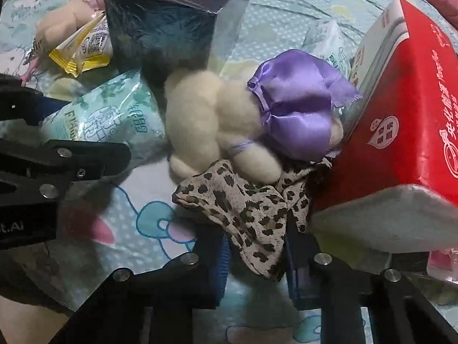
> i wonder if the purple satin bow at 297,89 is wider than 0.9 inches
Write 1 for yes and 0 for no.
1
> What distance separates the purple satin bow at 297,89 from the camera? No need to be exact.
It's 0.10 meters away.
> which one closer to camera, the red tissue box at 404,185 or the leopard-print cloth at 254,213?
That's the red tissue box.
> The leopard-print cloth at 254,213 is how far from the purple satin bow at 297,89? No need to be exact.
Estimated: 0.06 meters.
